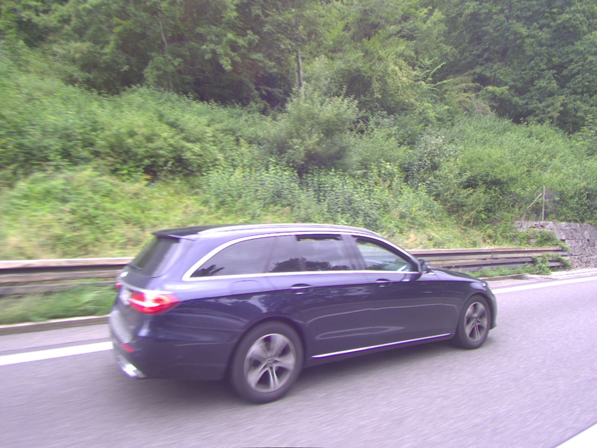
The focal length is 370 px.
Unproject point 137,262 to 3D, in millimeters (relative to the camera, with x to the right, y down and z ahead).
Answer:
(-1186, 268, 2648)

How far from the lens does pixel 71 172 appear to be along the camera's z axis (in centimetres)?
871

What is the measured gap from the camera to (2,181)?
812 cm

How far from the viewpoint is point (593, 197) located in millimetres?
16473

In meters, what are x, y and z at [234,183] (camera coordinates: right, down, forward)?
(-1.86, -1.11, 10.51)

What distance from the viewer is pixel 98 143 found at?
9729 mm

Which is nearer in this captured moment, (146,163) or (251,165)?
(146,163)

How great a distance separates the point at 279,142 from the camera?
13.8 m

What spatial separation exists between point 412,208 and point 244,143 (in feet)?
20.5

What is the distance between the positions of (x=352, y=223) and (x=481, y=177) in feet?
22.9

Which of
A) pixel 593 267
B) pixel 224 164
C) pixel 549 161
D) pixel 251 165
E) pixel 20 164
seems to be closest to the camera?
pixel 20 164

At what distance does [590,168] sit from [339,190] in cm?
1218

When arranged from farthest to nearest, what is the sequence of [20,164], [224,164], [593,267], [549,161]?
1. [549,161]
2. [593,267]
3. [224,164]
4. [20,164]

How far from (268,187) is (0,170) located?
6.66 meters

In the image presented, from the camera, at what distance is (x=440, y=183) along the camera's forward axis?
15002 millimetres

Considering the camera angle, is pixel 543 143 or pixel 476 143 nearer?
pixel 476 143

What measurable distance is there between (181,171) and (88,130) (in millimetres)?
2742

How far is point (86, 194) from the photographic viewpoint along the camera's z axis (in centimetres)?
808

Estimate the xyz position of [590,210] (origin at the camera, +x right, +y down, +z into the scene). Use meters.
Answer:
(12.82, -0.59, 16.66)

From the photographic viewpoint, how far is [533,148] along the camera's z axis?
59.1 ft

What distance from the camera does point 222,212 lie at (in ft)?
33.0

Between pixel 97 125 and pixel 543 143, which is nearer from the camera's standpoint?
pixel 97 125

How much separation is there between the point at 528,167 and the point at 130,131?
49.7 feet
